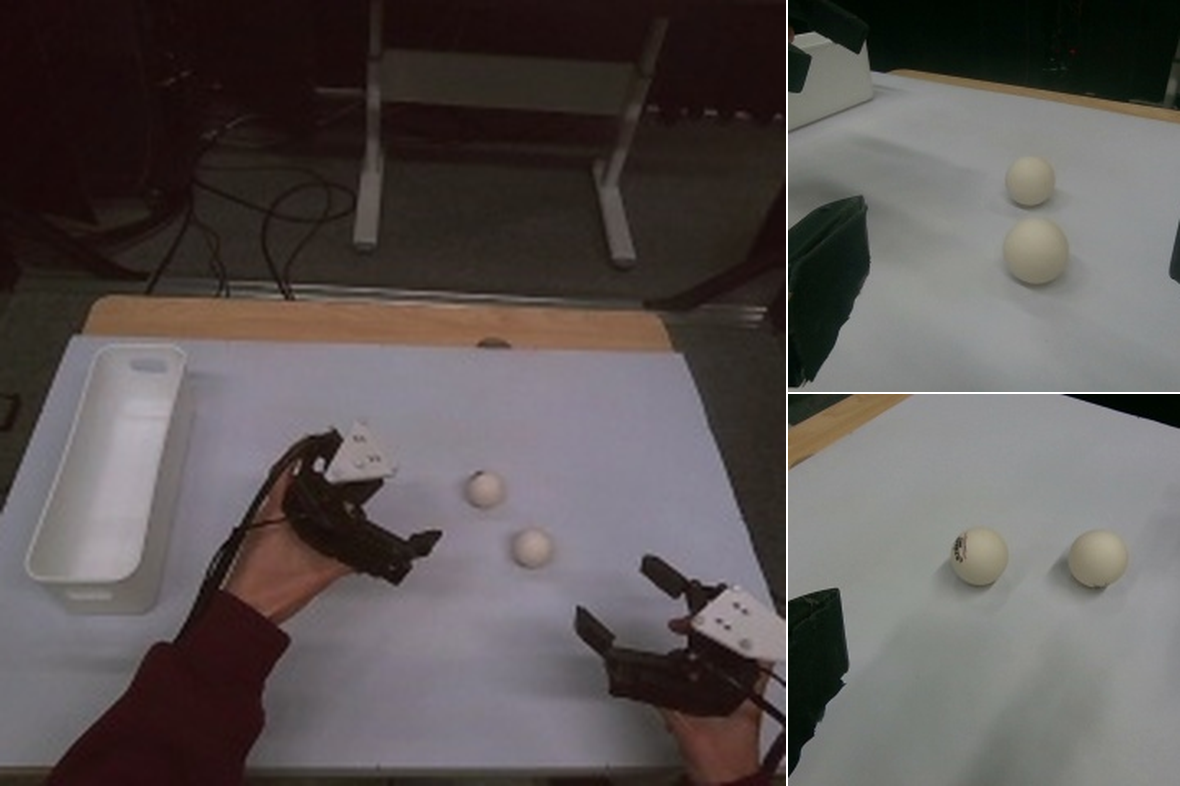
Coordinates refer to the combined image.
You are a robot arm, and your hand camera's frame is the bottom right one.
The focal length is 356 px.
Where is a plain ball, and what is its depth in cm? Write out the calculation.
Pixel: (1097, 559)
Endpoints: (1068, 558), (1126, 558)
Size in the image = 1126 - 1068 = 58 px
Real size ≈ 3.8 cm
Depth = focal length * real size / size in the image = 356 * 3.8 / 58 = 23.3 cm
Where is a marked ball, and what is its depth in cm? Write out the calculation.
Pixel: (979, 556)
Endpoints: (950, 557), (1007, 557)
Size in the image = 1007 - 950 = 57 px
Real size ≈ 3.8 cm
Depth = focal length * real size / size in the image = 356 * 3.8 / 57 = 23.7 cm
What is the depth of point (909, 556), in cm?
27.4
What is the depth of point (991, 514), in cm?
30.4
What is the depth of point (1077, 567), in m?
0.241
